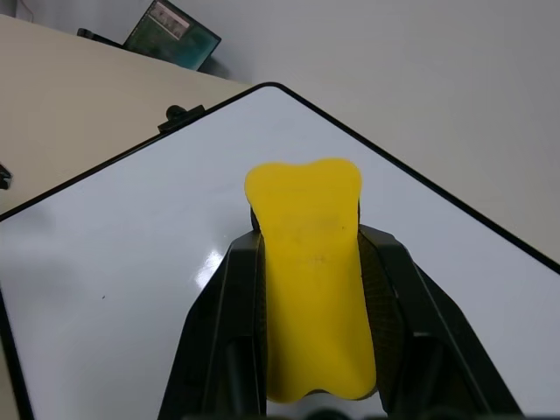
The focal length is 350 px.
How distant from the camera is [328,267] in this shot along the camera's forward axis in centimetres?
9.0

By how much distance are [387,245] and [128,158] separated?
0.164 metres

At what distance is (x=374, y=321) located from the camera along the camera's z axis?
0.078 meters

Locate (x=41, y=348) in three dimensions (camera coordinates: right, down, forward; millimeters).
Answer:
(-88, 52, 128)

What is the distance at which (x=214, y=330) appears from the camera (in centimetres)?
6.3

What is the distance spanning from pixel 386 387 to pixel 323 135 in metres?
0.151

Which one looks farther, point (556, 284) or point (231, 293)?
point (556, 284)

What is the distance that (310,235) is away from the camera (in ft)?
0.312

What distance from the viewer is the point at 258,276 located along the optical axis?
77 mm

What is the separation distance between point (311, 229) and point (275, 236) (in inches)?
0.40

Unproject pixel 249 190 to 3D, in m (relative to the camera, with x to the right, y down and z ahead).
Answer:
(-0.008, -0.006, 0.105)

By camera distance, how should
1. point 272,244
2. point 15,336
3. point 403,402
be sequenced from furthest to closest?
point 15,336 > point 272,244 > point 403,402

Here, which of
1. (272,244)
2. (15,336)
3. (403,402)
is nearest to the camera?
(403,402)

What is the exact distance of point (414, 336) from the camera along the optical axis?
0.061m

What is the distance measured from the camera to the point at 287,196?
10.2cm

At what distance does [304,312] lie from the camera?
8.6 centimetres

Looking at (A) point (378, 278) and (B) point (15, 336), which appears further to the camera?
(B) point (15, 336)

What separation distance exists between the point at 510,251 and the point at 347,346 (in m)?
0.107

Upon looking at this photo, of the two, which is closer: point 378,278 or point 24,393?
point 378,278

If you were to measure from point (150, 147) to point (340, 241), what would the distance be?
0.488 ft

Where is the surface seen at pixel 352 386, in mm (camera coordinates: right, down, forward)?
(18, 41, 79)

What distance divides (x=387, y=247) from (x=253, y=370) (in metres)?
0.041

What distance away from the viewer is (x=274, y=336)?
85mm
